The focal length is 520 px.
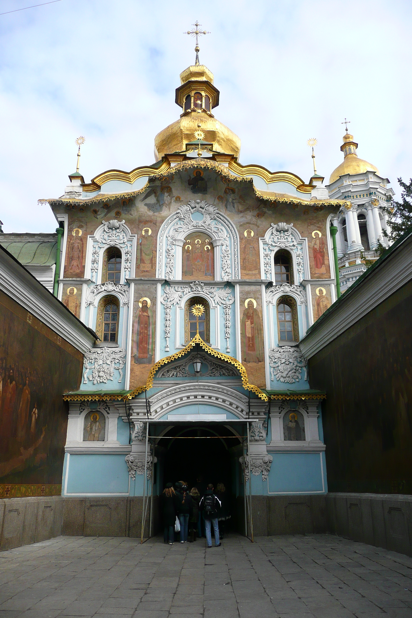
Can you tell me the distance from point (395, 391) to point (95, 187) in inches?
485

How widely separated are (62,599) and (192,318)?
10.7m

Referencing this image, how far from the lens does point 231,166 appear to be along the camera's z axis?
60.0ft

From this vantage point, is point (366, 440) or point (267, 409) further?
point (267, 409)

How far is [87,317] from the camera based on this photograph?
16453 millimetres

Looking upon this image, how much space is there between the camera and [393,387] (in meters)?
9.98

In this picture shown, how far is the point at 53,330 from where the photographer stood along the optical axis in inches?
528

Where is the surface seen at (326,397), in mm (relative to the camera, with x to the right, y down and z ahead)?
(3387, 2492, 14617)

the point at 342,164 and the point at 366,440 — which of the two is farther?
the point at 342,164

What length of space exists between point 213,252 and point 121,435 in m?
6.61

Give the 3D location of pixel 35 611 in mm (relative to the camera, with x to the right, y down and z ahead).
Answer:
(-1989, 3530, 6078)

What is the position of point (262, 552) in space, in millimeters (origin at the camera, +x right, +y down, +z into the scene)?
(1180, 5052, 10828)

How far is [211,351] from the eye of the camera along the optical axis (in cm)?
1451

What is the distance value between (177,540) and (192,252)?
877cm

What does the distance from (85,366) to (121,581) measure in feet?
28.5

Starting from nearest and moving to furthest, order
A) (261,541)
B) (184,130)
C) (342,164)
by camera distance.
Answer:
(261,541), (184,130), (342,164)

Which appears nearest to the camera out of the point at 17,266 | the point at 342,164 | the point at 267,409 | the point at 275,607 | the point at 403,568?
the point at 275,607

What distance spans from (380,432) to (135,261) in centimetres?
956

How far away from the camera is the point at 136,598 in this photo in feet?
22.4

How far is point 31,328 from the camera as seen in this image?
12078 millimetres

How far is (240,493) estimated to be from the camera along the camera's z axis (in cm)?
1543

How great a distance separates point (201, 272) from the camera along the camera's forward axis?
17.1m

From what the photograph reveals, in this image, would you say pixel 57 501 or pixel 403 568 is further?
pixel 57 501
